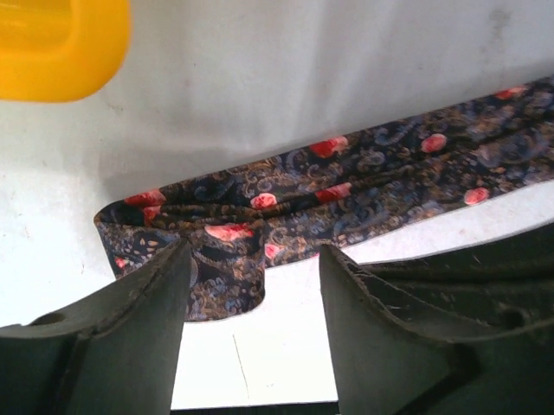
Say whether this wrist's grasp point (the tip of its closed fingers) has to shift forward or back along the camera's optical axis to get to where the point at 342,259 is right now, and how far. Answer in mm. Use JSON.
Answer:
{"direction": "back", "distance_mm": 26}

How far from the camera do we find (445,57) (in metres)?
0.17

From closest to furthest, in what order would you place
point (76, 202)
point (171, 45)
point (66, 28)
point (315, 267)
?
point (66, 28) → point (171, 45) → point (76, 202) → point (315, 267)

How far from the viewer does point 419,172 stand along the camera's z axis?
188 mm

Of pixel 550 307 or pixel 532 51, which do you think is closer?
pixel 550 307

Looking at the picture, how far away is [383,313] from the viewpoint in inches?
3.18

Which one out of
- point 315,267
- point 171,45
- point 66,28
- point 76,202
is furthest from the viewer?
point 315,267

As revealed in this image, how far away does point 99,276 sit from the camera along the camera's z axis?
0.18 metres

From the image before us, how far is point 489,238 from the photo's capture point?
23.5 centimetres

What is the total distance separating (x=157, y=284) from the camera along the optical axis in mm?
102

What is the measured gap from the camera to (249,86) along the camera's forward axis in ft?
0.51

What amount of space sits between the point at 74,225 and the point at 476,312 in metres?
0.16

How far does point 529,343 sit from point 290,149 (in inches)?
5.58

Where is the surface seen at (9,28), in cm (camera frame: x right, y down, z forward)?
(-6.2, -4.1, 8.2)

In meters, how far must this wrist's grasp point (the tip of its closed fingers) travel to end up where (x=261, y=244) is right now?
0.008

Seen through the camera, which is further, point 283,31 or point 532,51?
point 532,51

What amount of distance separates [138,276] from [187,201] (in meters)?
0.07

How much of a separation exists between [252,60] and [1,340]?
0.443 ft

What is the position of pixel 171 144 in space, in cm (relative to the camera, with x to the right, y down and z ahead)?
(-4.6, -2.7, 16.0)

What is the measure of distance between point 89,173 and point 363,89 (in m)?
0.13

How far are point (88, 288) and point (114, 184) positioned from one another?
2.45 inches

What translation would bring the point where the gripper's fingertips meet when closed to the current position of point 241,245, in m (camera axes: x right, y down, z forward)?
(-0.005, -0.002, 0.002)

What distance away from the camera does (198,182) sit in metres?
0.17

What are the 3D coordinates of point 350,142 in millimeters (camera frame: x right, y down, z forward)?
(34, -30, 174)

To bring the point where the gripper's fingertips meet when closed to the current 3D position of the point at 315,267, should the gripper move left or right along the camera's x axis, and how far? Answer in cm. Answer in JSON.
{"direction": "right", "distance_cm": 3.2}

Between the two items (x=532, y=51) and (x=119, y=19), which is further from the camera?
(x=532, y=51)

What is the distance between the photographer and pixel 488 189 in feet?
0.65
